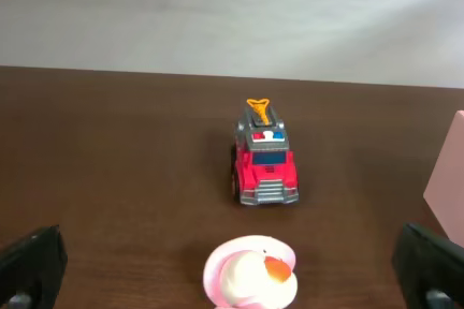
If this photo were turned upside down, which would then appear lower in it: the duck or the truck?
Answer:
The truck.
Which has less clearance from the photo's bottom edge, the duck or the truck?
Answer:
The duck.
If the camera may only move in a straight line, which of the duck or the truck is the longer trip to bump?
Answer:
The truck.
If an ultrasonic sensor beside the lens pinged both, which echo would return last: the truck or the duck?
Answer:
The truck.
